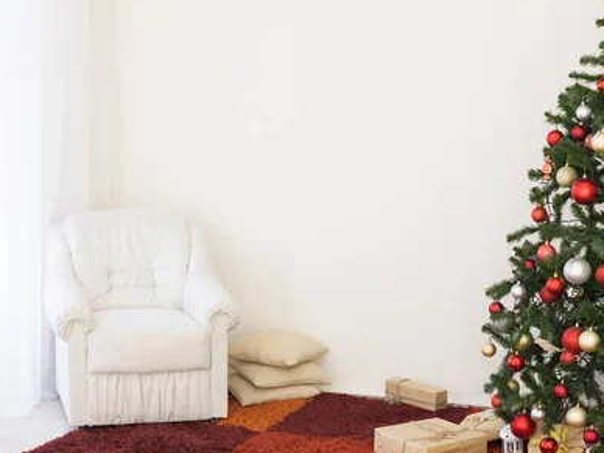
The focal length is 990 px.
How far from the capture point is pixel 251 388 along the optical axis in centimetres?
457

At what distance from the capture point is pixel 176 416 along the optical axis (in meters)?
4.17

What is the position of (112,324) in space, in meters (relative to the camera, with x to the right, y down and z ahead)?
(-0.78, 0.41, 4.18)

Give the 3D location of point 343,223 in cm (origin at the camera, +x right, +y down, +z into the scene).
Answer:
(20, -2, 481)

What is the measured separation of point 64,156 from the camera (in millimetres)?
4842

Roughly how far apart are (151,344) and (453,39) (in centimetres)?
193

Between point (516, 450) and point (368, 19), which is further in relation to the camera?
point (368, 19)

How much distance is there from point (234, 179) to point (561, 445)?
7.22 ft

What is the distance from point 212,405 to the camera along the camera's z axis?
421 cm

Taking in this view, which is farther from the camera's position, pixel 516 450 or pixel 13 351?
pixel 13 351

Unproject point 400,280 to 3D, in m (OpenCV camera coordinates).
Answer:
(0.47, 0.26, 4.71)

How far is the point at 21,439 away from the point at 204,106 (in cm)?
187

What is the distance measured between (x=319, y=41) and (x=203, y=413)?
1845mm

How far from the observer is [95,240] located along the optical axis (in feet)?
15.2

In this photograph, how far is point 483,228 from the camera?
178 inches

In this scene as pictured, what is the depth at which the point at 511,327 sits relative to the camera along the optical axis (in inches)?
146

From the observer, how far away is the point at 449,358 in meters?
4.63

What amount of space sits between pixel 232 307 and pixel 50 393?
1063mm

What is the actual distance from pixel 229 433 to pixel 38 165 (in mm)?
1510

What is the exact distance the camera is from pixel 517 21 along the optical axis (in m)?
4.42

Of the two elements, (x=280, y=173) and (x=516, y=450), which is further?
(x=280, y=173)
